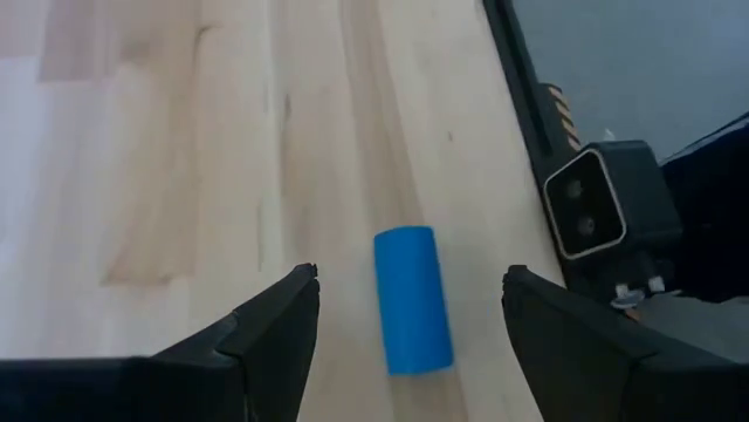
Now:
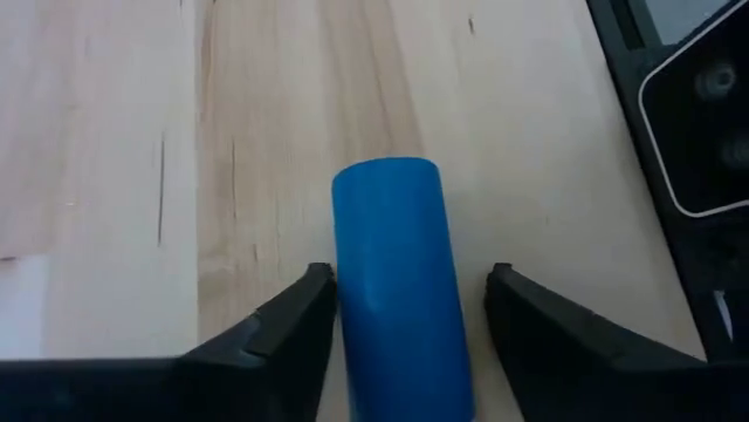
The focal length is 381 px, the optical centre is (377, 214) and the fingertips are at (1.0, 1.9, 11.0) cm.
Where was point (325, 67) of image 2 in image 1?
[361, 164]
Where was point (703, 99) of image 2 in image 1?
[571, 196]
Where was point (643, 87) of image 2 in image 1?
[547, 183]
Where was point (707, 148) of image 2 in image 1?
[573, 223]
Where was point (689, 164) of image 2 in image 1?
[568, 231]
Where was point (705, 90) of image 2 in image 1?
[572, 192]
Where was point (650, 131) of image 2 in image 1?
[551, 209]
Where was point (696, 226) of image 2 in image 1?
[574, 265]
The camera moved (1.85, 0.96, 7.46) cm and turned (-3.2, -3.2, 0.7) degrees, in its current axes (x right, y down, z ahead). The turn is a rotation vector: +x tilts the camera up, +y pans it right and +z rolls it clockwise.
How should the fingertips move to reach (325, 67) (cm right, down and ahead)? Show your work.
Same point in image 1: (361, 164)
Lens distortion: small
With the camera's turn undone = (361, 164) rotated by (3.2, 3.2, -0.7) degrees = (382, 142)
Disparity in y = 142 - 67 = 75 px
Pixels from centre = 142 - 214 = -72 px
Depth = (focal length * move down - pixels from centre * move ahead) / disparity = (381 * 0.96 - (-72) * 7.46) / 75 = (365.76 - (-537.12)) / 75 = 902.88 / 75 = 12.0 cm
Right of the camera = (x - centre x) * depth / focal length = (325 - 377) * 12.0 / 381 = -1.6 cm
Down from the camera = (y - centre y) * depth / focal length = (67 - 214) * 12.0 / 381 = -4.6 cm
Offset = (right, down, depth) - fingertips = (-1.6, -4.6, 12.0) - (1.0, 1.9, 11.0) = (-2.6, -6.5, 1.0) cm
If I closed now, would that point be between the fingertips? no
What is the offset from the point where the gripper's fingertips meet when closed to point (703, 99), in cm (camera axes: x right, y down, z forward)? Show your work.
Same point in image 1: (571, 196)
Lens distortion: small
With the camera's turn undone = (571, 196) rotated by (3.2, 3.2, -0.7) degrees = (599, 171)
Disparity in x = 599 - 703 = -104 px
Pixels from centre = 599 - 377 = 222 px
Depth = (focal length * move right - pixels from centre * move ahead) / disparity = (381 * 1.85 - 222 * 7.46) / (-104) = (704.85 - 1656.12) / (-104) = -951.27 / (-104) = 9.1 cm
Right of the camera = (x - centre x) * depth / focal length = (703 - 377) * 9.1 / 381 = 7.8 cm
Down from the camera = (y - centre y) * depth / focal length = (99 - 214) * 9.1 / 381 = -2.7 cm
Offset = (right, down, depth) - fingertips = (7.8, -2.7, 9.1) - (1.0, 1.9, 11.0) = (6.8, -4.6, -1.9) cm
If I closed now, would that point be between the fingertips? no
